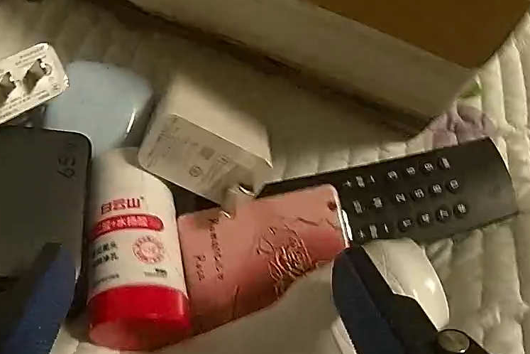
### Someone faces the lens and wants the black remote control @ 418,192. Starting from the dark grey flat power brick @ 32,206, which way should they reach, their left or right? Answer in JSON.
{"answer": "left"}

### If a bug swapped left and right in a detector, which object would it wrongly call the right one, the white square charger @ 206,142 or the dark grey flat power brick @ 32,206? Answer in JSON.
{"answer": "the dark grey flat power brick"}

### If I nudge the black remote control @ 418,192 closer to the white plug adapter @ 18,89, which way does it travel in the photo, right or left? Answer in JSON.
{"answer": "left"}

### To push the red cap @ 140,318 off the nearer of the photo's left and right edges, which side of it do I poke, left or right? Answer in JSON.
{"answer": "right"}

